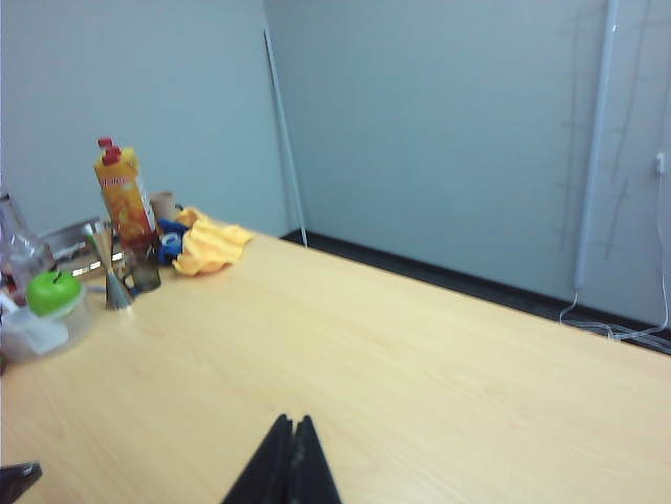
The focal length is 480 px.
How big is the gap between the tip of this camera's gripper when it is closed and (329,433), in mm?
517

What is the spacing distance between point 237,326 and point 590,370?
53.6 cm

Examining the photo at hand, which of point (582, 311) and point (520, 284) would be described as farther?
point (520, 284)

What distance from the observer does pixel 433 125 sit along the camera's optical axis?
210.0 centimetres

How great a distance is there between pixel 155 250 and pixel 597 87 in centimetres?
150.5

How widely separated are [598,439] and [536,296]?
169.3 cm

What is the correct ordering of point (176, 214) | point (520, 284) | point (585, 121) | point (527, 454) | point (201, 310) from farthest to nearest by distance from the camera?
point (520, 284) > point (585, 121) > point (176, 214) > point (201, 310) > point (527, 454)

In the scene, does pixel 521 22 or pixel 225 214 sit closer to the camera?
pixel 521 22

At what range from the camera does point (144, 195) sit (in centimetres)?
106.9

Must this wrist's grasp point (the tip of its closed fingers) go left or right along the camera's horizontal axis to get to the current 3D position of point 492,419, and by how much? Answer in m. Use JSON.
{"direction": "right", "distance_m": 0.189}

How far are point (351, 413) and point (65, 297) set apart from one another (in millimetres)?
528

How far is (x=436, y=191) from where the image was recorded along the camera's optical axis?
7.328 feet

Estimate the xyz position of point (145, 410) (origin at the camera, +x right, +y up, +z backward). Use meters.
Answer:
(-0.265, -0.215, -0.647)

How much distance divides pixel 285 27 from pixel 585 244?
1.753 metres

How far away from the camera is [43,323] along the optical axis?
76.2cm

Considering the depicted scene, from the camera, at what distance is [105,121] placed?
6.684 feet

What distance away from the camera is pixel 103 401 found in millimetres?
671

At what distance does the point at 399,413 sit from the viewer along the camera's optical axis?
596 millimetres

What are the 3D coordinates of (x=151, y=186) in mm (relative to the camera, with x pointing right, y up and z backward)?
(-898, 303, -2262)

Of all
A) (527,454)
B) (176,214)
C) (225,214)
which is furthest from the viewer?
(225,214)

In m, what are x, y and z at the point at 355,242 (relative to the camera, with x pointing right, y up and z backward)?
(0.084, 0.049, -2.774)

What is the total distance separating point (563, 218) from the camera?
1.892 metres

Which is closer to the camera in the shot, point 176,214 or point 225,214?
point 176,214

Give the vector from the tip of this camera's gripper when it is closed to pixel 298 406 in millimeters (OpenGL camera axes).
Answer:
(-47, -166, -527)

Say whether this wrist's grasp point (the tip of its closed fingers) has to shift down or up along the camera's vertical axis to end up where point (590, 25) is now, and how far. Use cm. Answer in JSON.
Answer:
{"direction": "up", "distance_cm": 77.5}

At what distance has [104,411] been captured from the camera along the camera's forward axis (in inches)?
25.68

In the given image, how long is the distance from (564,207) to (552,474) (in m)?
1.567
